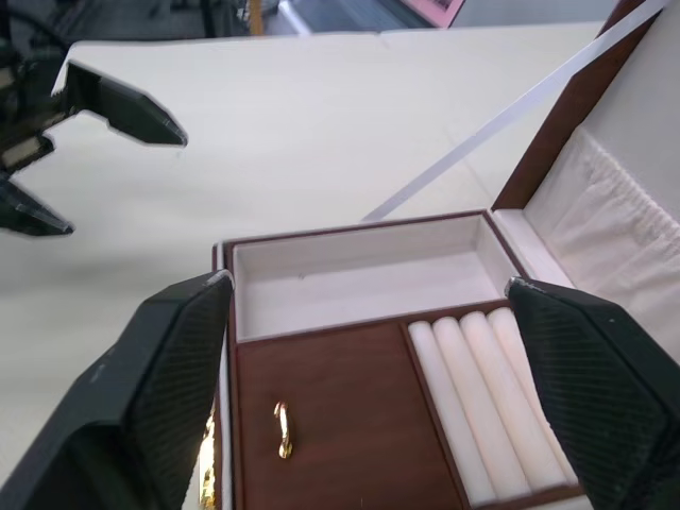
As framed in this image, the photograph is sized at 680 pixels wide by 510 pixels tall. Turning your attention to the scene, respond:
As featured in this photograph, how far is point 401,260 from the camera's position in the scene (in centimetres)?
26.1

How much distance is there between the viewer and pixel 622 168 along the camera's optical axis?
0.656 ft

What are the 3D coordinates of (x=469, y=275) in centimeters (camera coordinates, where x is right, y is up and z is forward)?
(8.4, -1.4, 26.5)

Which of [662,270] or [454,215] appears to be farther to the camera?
[454,215]

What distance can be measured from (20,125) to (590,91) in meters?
0.297

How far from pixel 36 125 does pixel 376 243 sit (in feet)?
0.657

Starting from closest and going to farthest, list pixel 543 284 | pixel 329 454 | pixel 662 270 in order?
1. pixel 543 284
2. pixel 329 454
3. pixel 662 270

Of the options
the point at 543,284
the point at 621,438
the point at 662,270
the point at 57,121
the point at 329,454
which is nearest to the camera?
the point at 621,438

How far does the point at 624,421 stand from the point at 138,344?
76 millimetres

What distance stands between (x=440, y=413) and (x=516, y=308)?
0.089 metres

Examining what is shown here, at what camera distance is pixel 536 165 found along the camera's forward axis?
240 millimetres

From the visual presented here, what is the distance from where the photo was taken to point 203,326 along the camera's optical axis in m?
0.080

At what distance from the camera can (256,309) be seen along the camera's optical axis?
0.781 feet

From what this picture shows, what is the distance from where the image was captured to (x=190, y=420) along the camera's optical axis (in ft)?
0.239

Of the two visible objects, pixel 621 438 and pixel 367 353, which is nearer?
pixel 621 438

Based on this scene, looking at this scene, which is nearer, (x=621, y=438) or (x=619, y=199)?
(x=621, y=438)

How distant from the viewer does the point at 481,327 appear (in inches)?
7.77

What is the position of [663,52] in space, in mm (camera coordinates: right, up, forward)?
(145, 90, 182)

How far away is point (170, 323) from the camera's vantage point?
68 millimetres

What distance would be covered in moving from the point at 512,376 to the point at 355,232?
112 millimetres

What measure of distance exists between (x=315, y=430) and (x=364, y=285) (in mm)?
109

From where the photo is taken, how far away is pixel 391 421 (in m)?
0.165

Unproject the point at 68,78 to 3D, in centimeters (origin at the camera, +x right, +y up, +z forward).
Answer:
(-14.3, 9.4, 21.9)
